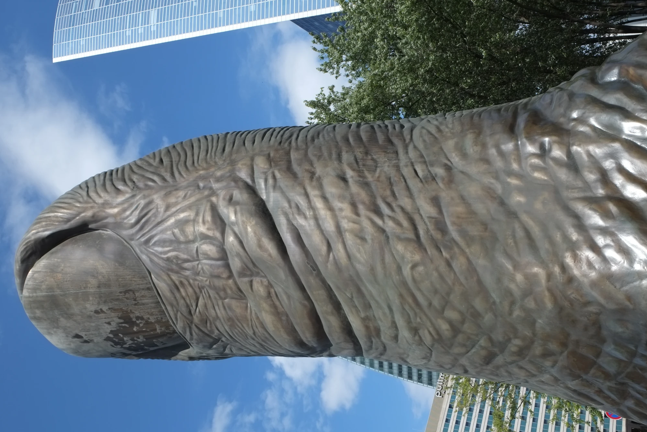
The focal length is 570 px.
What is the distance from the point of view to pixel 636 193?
174cm

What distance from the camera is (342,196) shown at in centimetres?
223

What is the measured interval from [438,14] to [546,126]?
13.2 meters

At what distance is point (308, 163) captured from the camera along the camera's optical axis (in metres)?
2.38

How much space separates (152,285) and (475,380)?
41.5ft

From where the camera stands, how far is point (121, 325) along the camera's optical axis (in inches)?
104

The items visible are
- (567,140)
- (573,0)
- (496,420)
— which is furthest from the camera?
(573,0)

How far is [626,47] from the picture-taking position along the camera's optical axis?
2.03 meters

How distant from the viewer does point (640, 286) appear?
1700 millimetres

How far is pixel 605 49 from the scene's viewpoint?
18.8 m

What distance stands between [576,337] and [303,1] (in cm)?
5097

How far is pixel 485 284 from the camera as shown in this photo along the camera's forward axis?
1.99 metres

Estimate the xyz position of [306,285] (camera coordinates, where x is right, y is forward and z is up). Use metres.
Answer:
(-0.07, 2.27, -0.28)

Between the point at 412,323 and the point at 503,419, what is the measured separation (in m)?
13.0

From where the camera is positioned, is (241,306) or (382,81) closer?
(241,306)

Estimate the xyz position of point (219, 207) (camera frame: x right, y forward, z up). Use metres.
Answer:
(-0.44, 2.38, 0.03)

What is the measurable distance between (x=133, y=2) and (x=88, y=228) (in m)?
62.6

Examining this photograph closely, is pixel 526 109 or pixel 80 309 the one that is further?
pixel 80 309

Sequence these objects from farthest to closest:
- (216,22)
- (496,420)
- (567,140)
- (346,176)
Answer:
(216,22), (496,420), (346,176), (567,140)

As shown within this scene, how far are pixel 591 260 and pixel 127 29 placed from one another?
63.7 meters

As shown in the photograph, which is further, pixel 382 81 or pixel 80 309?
pixel 382 81

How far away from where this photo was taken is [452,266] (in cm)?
202

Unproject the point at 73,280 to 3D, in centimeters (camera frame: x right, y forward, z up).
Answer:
(-114, 260, -29)
